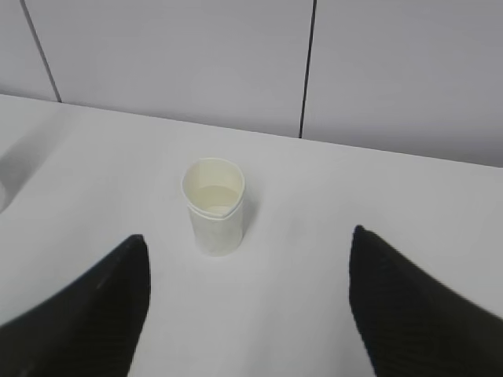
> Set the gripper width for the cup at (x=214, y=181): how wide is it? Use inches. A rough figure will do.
2 inches wide.
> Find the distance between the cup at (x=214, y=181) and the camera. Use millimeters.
Somewhere near 430 millimeters.
